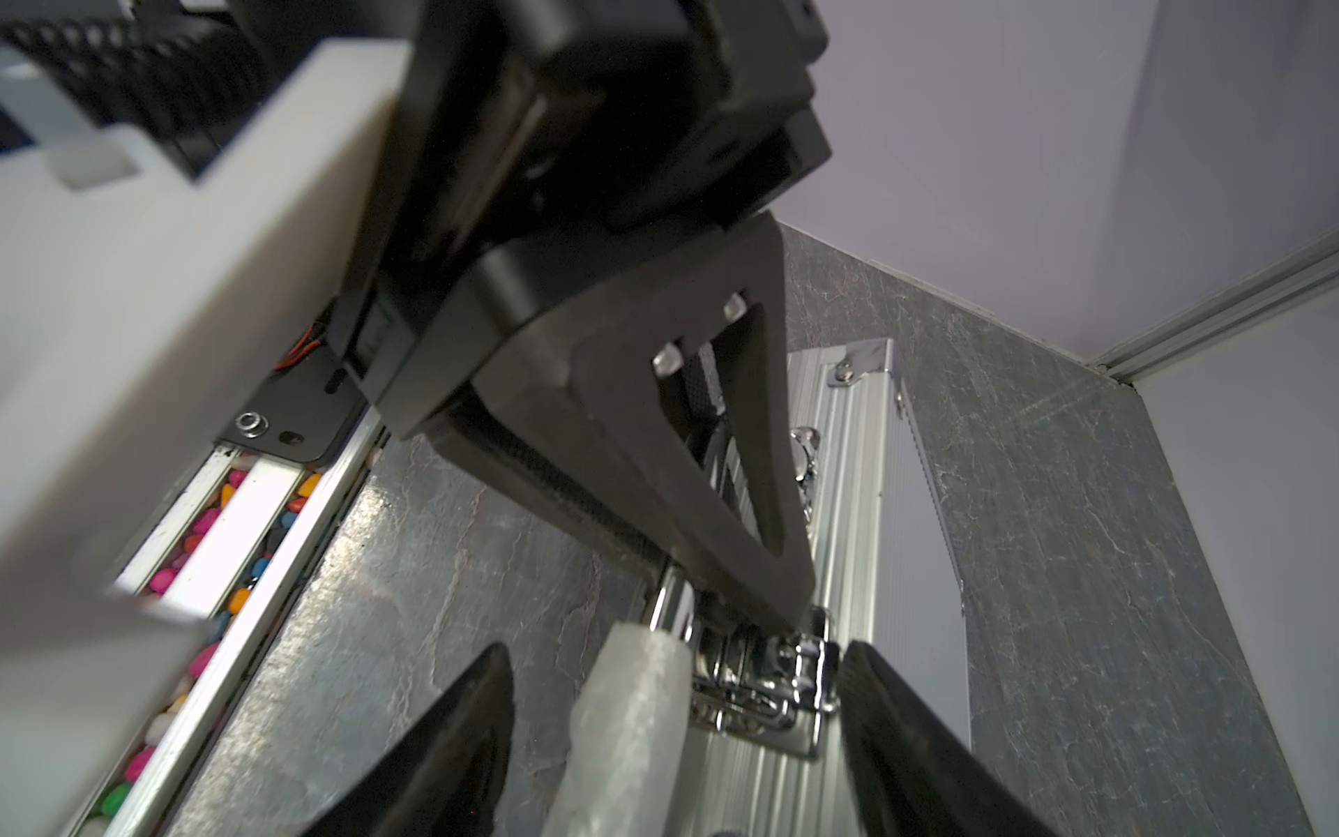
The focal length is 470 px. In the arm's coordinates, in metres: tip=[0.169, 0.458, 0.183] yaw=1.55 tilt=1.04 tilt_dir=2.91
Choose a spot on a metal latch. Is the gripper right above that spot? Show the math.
Metal latch: pixel (768, 673)
Going straight down, the gripper lands at: (674, 674)
Offset right in the picture: about 0.021 m
Offset up in the picture: about 0.000 m
Picture right, in the arm's axes = (cos(yaw), sin(yaw)) = (cos(1.55), sin(1.55)) = (0.021, 1.000)
Picture up, in the arm's axes = (-sin(yaw), cos(yaw)) = (-1.000, 0.021)
Move = offset right * picture right + offset up * picture up = 0.021 * (0.021, 1.000) + 0.000 * (-1.000, 0.021) = (0.000, 0.021) m
Target = tip + move = (0.169, 0.458) + (0.000, 0.021) = (0.169, 0.479) m
Length of the move = sqrt(0.000^2 + 0.021^2) = 0.021 m
Lined up (within 0.02 m)? 0.021 >= 0.02, so no
